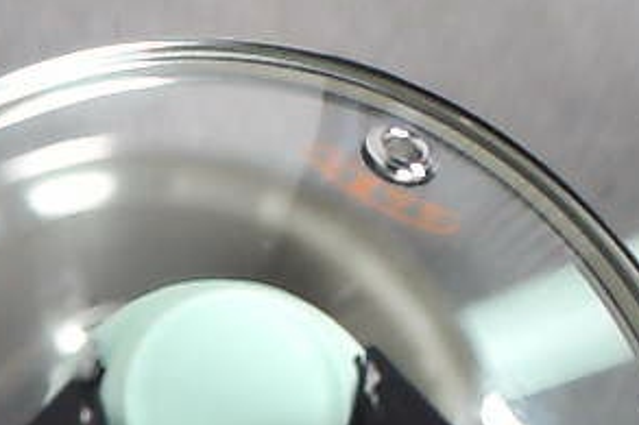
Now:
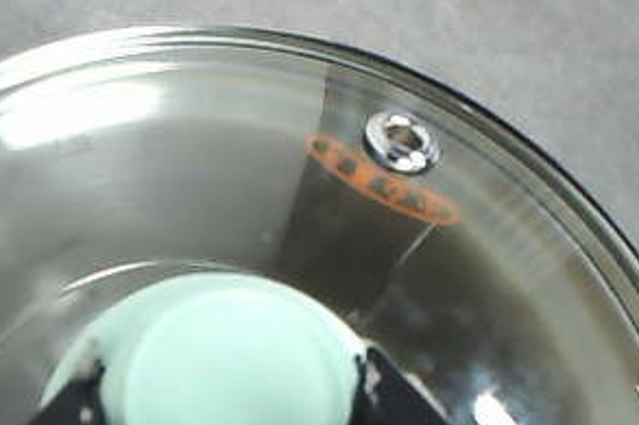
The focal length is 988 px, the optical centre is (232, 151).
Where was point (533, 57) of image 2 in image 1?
hidden
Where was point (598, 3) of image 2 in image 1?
[515, 94]
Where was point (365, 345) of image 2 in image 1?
moved
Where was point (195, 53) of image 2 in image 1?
moved
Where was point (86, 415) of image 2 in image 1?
on the gripper
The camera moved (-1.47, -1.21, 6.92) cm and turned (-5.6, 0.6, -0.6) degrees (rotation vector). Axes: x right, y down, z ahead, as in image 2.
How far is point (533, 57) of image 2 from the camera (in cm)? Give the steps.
In image 1: hidden, so can't triangulate
Depth by eye ≈ 36.5 cm
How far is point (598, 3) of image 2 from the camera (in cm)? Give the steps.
In image 1: (515, 94)
Lens distortion: small
With the camera's turn undone = (515, 94) rotated by (5.6, -0.6, 0.6) degrees = (508, 0)
Disparity in x = 508 − 598 = -90 px
Pixels from centre = 508 − 232 = 276 px
Depth = (focal length × move right − pixels from centre × move ahead) / disparity = (988 × (-1.47) − 276 × 6.92) / (-90) = (-1452.36 − 1909.92) / (-90) = -3362.28 / (-90) = 37.4 cm
